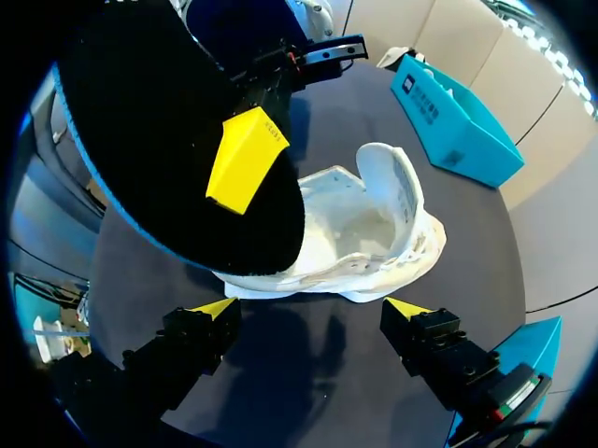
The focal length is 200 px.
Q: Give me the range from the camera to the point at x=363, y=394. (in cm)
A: around 17.6 centimeters
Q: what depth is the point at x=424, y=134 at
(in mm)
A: around 360 millimeters
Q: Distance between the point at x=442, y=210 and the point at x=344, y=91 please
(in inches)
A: around 14.7 inches
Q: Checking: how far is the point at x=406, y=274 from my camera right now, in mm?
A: around 194 millimeters
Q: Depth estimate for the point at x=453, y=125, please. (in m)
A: around 0.265 meters
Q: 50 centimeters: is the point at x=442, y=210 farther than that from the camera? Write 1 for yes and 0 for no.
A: 0
